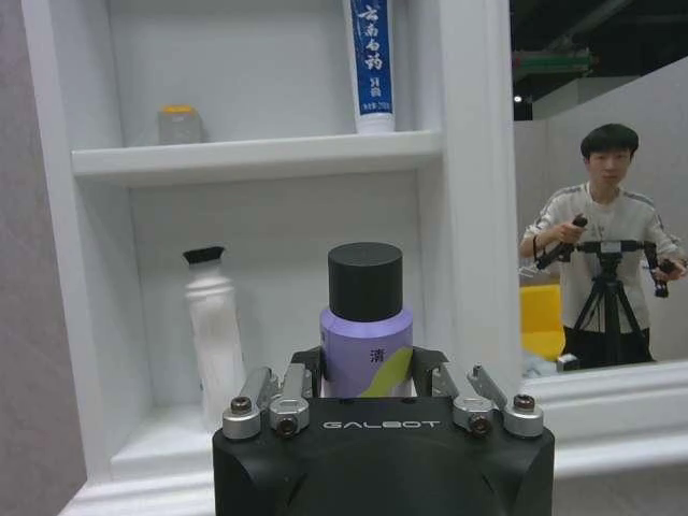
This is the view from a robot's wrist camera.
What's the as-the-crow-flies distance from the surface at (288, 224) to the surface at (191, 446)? distance from the surface at (288, 224) to the surface at (191, 446) is roughly 20.3 centimetres
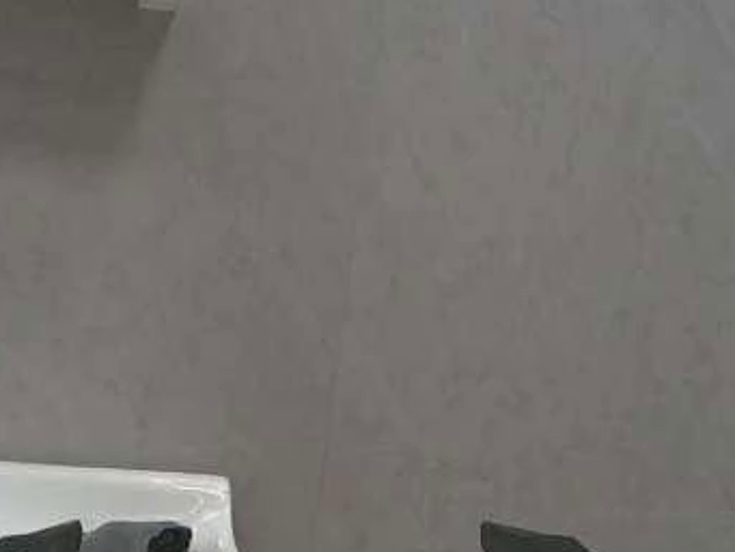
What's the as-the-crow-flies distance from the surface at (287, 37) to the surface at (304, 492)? distance from the surface at (287, 37) to the surface at (304, 492) is roughly 37.3 centimetres
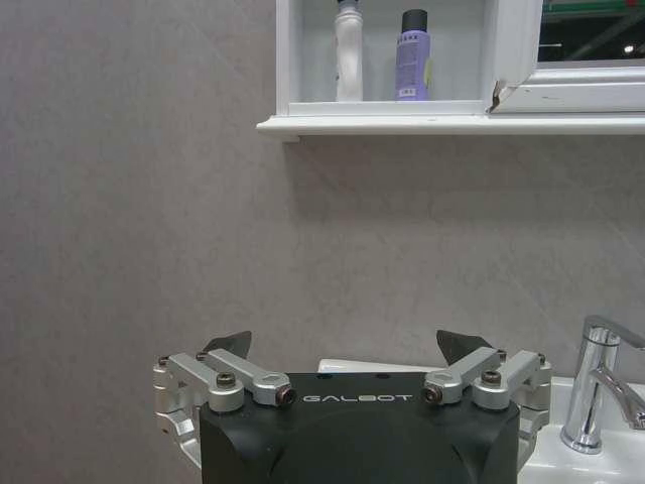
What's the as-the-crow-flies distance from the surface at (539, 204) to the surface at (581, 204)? distance from the surface at (539, 204) to the surface at (581, 204) is roughly 5.8 centimetres
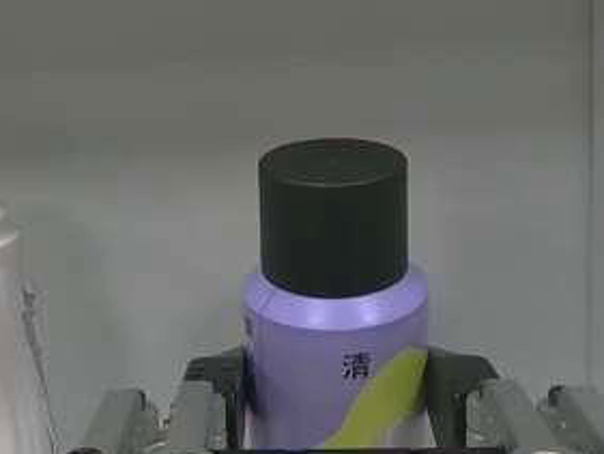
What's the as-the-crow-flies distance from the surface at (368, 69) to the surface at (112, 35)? distance from the surface at (368, 69) to the surface at (112, 35) is roughly 8.0 centimetres
